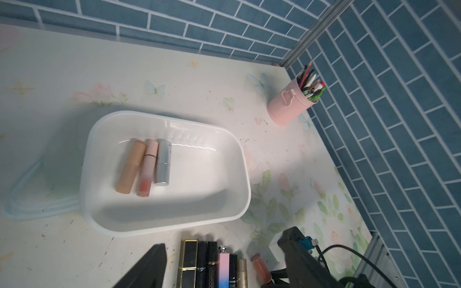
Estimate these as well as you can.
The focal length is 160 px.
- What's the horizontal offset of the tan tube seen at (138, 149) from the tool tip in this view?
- Looks like 14.6cm left.
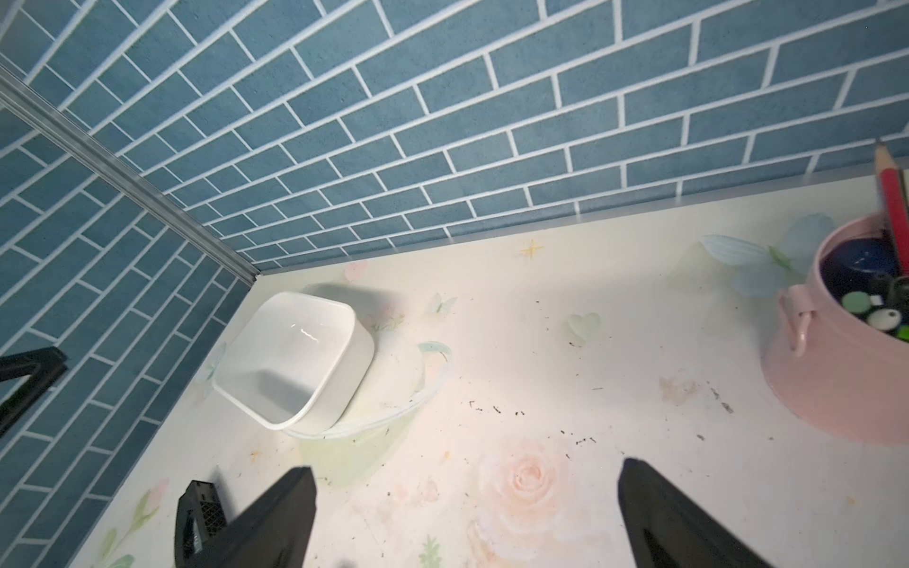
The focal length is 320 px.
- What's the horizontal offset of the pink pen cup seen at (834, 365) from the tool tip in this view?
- Looks like 23.6cm right.
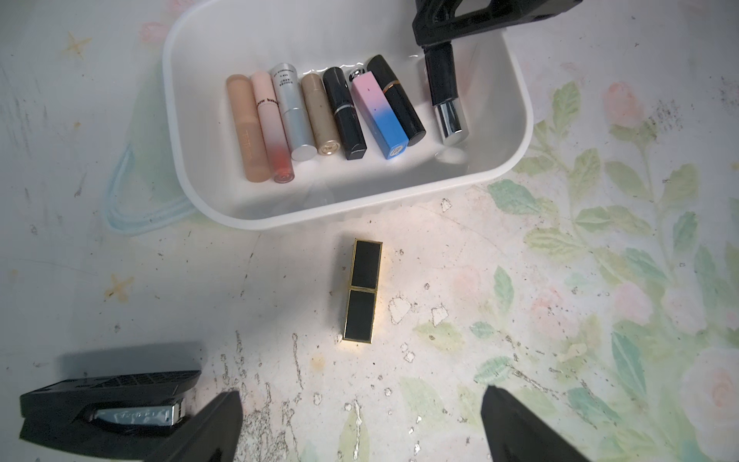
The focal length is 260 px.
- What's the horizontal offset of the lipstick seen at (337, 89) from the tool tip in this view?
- Looks like 2.1cm left.
